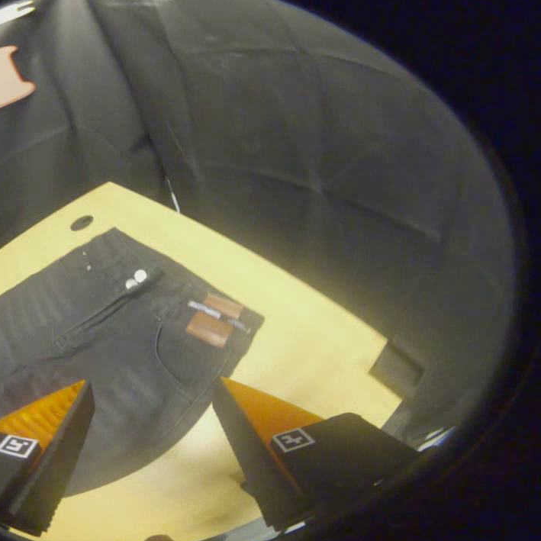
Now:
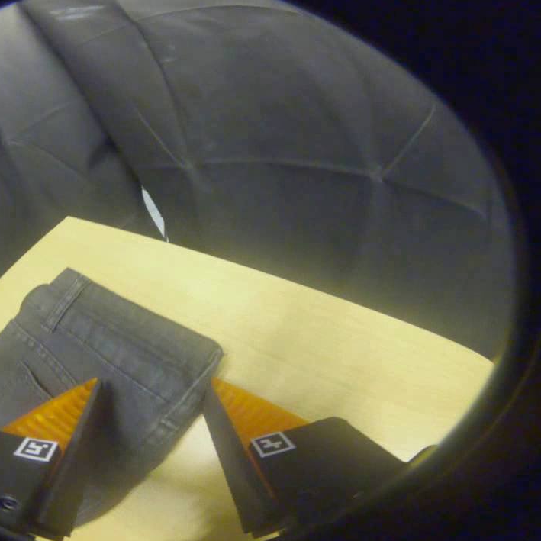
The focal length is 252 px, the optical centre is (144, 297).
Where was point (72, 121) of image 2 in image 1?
[124, 116]
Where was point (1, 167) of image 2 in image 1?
[67, 142]
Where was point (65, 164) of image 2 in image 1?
[113, 147]
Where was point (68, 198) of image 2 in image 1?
[110, 171]
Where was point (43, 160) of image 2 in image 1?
[97, 142]
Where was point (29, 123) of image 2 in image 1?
[92, 113]
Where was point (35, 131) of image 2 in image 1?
[95, 120]
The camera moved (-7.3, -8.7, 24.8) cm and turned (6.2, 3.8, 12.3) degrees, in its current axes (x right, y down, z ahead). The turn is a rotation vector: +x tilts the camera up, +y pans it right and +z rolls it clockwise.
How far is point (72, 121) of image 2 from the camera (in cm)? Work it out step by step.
Match in image 1: (124, 116)
Lens distortion: too large to triangulate
Depth by eye ≈ 49.5 cm
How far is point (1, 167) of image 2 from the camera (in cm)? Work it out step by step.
Match in image 1: (67, 142)
Lens distortion: too large to triangulate
Depth by eye ≈ 47.7 cm
